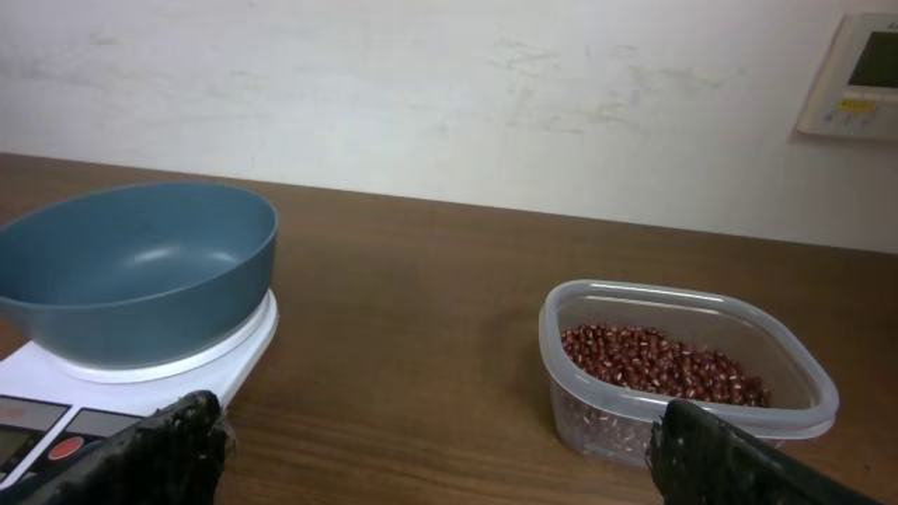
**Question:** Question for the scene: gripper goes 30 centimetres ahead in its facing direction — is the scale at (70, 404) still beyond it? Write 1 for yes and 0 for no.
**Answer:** 0

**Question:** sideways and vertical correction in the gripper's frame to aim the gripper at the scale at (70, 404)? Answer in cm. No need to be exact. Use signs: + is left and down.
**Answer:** (23, 12)

